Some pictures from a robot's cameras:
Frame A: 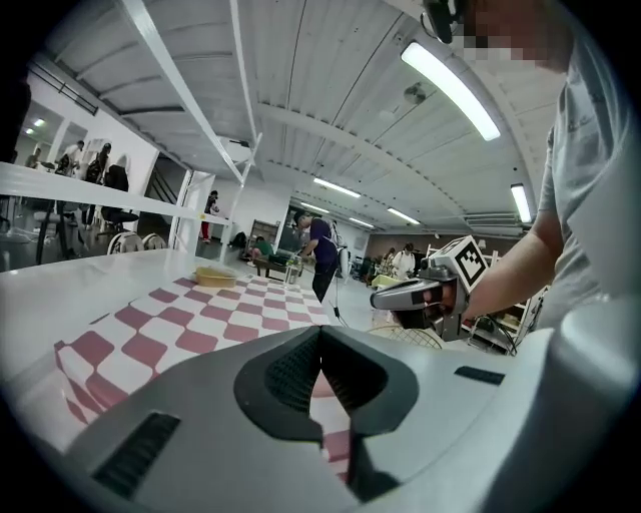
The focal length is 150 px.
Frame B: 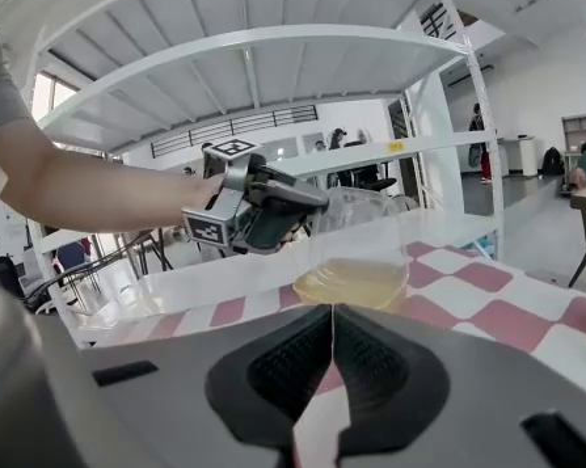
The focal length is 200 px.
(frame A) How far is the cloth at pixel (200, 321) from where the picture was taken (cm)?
30 cm
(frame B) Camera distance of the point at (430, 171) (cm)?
108 cm
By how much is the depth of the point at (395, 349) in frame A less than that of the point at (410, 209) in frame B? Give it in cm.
119 cm
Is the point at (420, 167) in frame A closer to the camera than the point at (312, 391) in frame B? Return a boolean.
false
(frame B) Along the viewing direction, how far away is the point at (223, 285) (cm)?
81 cm
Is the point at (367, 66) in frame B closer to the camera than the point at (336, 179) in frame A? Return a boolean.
true
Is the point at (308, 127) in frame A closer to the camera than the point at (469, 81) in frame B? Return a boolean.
true
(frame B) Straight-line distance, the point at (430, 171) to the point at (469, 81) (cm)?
417 cm
